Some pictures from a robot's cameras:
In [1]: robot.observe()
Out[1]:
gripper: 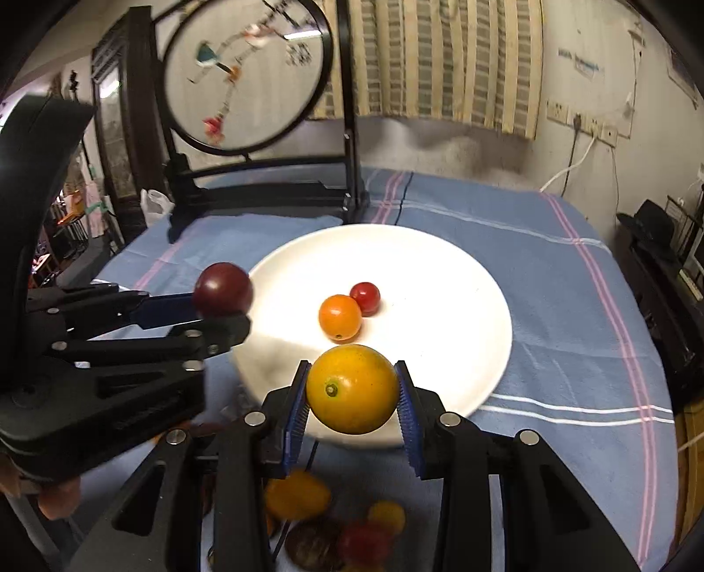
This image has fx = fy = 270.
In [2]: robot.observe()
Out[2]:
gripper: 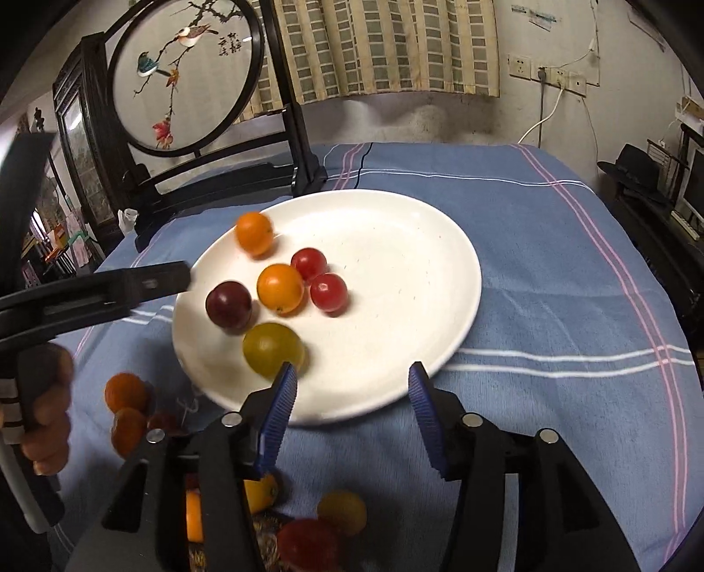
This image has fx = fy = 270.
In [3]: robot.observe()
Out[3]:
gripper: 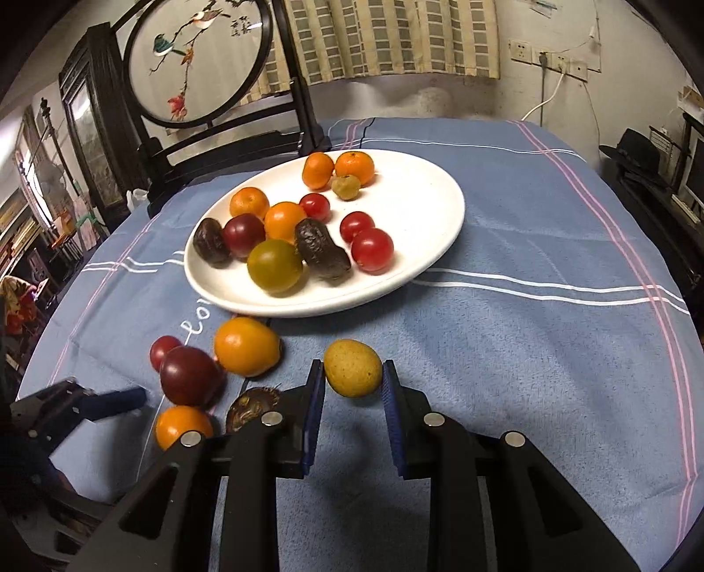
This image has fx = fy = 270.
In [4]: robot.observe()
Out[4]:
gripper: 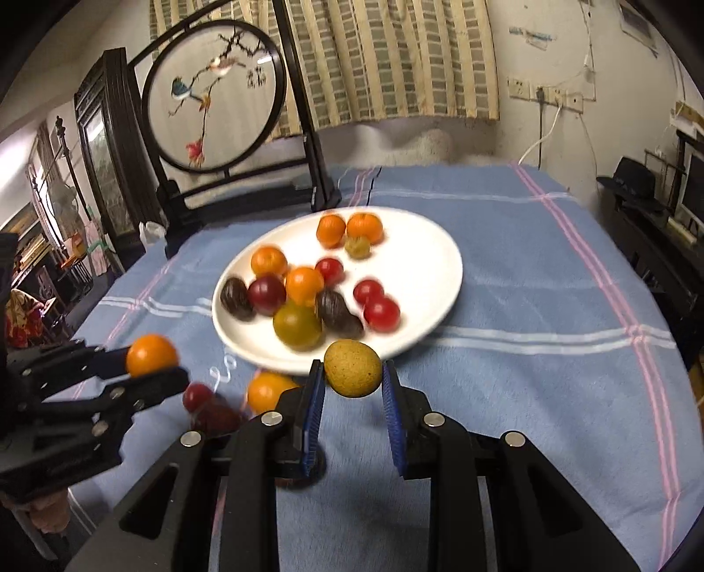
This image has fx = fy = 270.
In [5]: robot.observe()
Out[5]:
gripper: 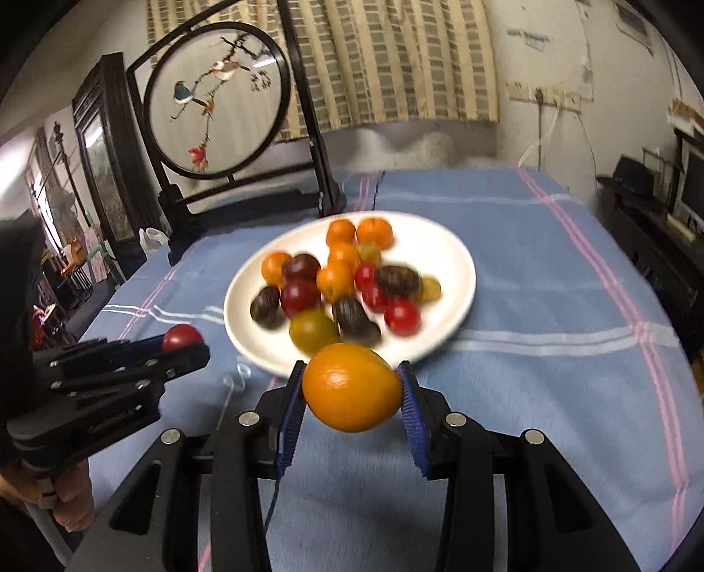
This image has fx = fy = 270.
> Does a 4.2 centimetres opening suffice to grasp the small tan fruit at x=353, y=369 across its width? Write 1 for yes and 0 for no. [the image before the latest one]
1
